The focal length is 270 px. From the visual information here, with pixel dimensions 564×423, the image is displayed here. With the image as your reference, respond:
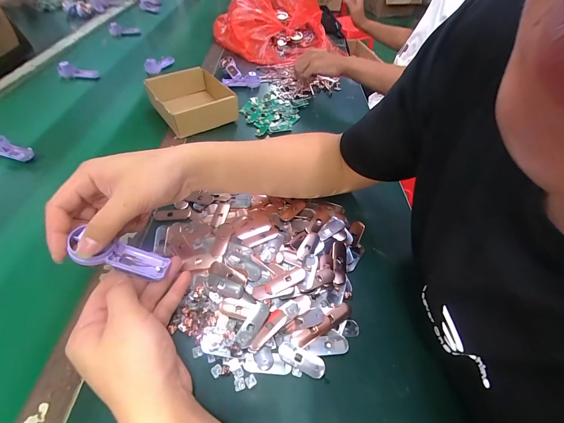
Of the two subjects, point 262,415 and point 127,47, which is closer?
point 262,415

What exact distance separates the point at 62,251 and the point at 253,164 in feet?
0.702

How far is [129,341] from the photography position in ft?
0.710

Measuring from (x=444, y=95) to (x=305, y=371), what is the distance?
0.941ft

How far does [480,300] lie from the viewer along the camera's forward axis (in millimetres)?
193

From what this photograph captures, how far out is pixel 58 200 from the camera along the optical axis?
257mm

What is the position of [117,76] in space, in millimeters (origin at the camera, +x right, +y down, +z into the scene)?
(-441, -363, 734)

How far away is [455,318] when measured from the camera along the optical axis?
0.213 m

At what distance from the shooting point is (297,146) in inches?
14.45

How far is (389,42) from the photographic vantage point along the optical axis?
4.054 ft

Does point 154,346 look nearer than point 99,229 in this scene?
Yes

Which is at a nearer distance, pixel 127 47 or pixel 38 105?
pixel 38 105

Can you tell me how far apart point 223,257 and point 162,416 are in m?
0.173

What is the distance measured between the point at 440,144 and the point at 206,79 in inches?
20.12

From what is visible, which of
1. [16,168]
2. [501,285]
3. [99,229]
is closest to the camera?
[501,285]

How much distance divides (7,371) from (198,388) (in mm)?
421

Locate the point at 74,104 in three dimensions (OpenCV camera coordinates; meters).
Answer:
(-0.506, -0.260, 0.666)

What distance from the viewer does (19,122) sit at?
2.012 ft

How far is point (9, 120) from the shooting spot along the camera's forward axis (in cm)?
59.8

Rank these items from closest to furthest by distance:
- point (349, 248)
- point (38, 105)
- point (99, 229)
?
point (99, 229) → point (349, 248) → point (38, 105)

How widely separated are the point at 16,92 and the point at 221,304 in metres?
0.684

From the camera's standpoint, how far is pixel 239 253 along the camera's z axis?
34.8 centimetres

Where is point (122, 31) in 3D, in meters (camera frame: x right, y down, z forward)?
(-0.474, -0.534, 0.813)
